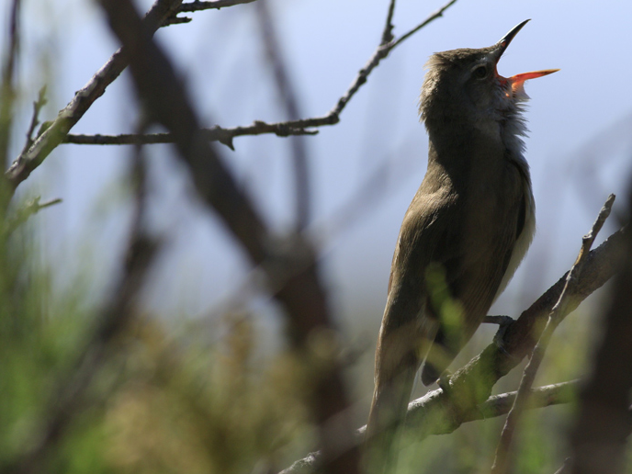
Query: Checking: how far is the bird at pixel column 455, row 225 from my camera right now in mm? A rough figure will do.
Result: 408mm.
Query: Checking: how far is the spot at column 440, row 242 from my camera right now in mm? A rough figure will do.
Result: 406mm.
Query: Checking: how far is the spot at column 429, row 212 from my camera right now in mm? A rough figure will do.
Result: 413mm.
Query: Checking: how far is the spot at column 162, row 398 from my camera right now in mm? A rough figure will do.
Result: 224mm.
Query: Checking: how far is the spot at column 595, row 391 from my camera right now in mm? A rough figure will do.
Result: 204mm.
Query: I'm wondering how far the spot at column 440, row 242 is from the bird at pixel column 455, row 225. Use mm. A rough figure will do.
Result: 9mm.
